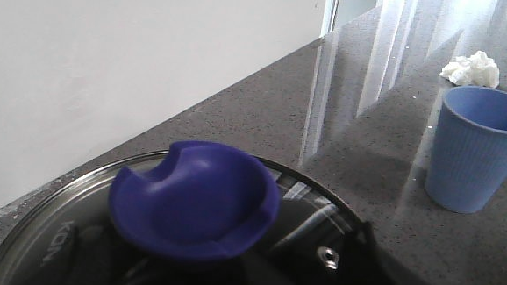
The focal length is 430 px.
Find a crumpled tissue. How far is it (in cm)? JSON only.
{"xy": [473, 71], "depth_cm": 62.1}
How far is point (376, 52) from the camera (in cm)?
72.1
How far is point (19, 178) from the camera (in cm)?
42.2
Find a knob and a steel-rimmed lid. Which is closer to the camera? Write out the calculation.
Knob: at (196, 203), depth ≈ 17.1 cm
Steel-rimmed lid: at (33, 224), depth ≈ 21.6 cm
Compare the depths: 17.1 < 21.6
Closer: knob
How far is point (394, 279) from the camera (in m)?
0.080
